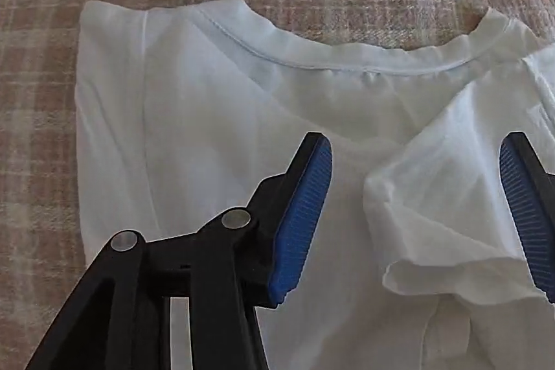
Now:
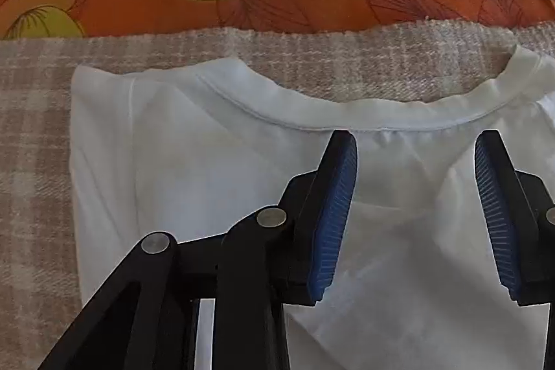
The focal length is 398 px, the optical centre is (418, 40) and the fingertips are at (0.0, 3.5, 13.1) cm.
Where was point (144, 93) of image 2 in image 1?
[158, 23]
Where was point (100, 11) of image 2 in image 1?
out of view
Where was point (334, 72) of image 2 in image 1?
[323, 19]
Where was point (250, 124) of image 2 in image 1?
[249, 60]
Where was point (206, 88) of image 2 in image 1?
[211, 25]
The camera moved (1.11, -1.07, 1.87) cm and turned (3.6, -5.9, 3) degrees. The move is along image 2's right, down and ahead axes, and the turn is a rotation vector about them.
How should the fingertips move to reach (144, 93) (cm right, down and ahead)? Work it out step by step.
Same point in image 1: (158, 23)
Lens distortion: too large to triangulate
Depth ≈ 10.6 cm
Right of the camera ≈ -8.8 cm
Down from the camera ≈ 1.7 cm
From the fingertips = (right, down, depth) - fingertips = (-8.8, 1.7, 10.6) - (0.0, 3.5, 13.1) = (-8.8, -1.8, -2.5) cm
Is that point where the fingertips would close? no
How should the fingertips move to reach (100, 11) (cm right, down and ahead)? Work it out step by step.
Same point in image 1: out of view, so can't triangulate
Depth ≈ 15.0 cm
Right of the camera ≈ -15.6 cm
Down from the camera ≈ -1.4 cm
From the fingertips = (right, down, depth) - fingertips = (-15.6, -1.4, 15.0) - (0.0, 3.5, 13.1) = (-15.6, -4.9, 1.9) cm
Is that point where the fingertips would close? no
